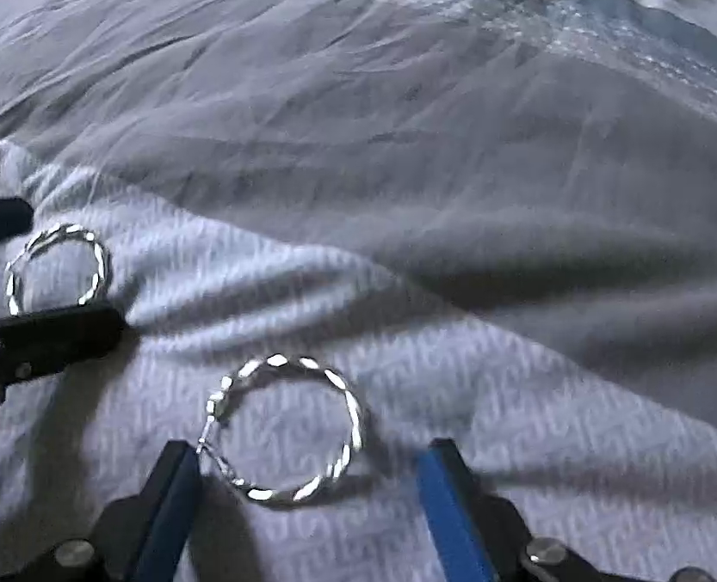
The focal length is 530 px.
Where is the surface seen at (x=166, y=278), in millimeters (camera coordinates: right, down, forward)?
(-54, -4, 142)

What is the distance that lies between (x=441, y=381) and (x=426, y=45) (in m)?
0.155

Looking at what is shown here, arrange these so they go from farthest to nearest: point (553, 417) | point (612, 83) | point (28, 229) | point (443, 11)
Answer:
point (443, 11)
point (612, 83)
point (28, 229)
point (553, 417)

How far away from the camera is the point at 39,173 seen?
0.178m

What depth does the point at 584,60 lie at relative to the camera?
0.676 ft

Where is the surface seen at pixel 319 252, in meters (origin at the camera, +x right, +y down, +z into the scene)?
(-0.010, -0.010, 0.142)

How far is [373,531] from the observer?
0.103m

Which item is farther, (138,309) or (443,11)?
(443,11)

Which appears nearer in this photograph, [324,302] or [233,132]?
[324,302]

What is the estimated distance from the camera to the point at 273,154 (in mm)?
170

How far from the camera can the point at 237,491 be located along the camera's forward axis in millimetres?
109

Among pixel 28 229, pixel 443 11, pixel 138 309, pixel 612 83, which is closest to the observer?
pixel 138 309

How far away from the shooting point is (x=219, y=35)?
22.8cm

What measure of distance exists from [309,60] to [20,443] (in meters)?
0.178

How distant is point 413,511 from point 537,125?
0.452 feet

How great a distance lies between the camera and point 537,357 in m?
0.124

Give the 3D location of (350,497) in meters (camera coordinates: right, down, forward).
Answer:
(-0.001, 0.044, 0.108)

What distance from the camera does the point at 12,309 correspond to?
141 millimetres

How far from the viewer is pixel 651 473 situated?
0.106 m

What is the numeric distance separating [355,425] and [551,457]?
4.6cm

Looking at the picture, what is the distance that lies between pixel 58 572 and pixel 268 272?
0.094 meters

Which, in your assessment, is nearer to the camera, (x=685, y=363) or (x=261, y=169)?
(x=685, y=363)

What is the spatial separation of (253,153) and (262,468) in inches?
4.16
